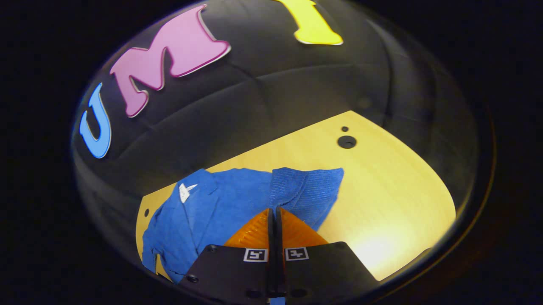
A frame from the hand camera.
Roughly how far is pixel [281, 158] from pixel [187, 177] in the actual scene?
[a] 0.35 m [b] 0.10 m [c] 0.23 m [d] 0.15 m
[a] 0.35 m

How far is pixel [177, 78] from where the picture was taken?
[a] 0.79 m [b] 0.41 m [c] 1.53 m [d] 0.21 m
[d] 0.21 m

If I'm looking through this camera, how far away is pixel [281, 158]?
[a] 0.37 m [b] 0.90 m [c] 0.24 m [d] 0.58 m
[a] 0.37 m

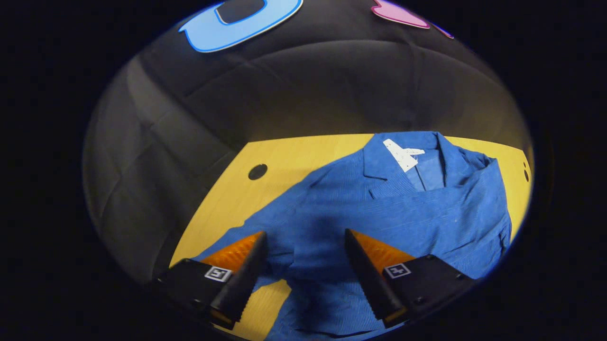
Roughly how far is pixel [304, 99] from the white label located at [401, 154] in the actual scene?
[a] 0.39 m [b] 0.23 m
[b] 0.23 m

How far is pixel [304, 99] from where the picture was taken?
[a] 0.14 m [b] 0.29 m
[b] 0.29 m

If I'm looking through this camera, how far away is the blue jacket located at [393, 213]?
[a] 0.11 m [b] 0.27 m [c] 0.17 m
[c] 0.17 m

